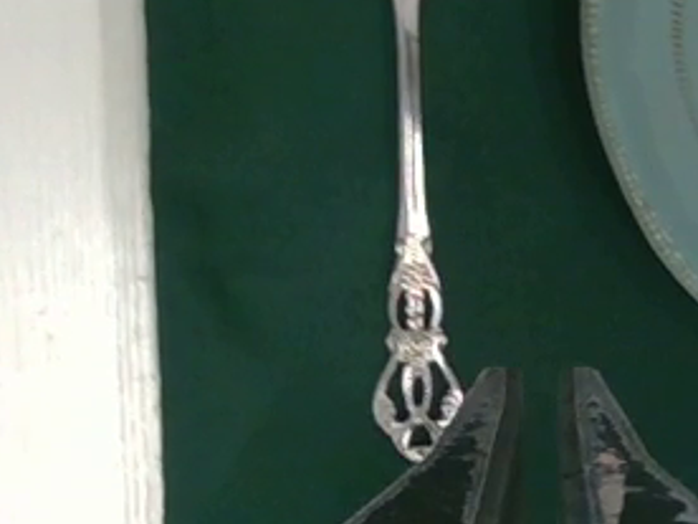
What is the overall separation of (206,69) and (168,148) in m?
0.024

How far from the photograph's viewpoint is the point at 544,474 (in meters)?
0.321

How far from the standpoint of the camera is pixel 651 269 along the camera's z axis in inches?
12.41

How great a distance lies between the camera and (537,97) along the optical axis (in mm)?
312

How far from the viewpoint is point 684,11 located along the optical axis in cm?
30.0

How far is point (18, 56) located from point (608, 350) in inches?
7.26

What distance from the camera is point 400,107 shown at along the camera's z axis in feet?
1.025

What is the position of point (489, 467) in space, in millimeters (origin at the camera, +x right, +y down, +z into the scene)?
(14, 19, 103)

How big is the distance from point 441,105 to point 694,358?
0.350ft

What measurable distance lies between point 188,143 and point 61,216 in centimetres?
4.0

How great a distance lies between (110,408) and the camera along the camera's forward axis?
327 millimetres

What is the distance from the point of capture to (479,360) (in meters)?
0.320

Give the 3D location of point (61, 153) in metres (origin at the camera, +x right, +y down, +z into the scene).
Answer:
(-0.077, -0.030, 0.321)

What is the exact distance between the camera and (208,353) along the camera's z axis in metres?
0.322

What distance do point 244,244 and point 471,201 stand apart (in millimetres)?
65

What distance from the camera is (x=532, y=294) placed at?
0.317 metres

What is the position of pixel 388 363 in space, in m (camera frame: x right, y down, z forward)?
(0.012, 0.029, 0.320)

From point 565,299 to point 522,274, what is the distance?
0.049 feet
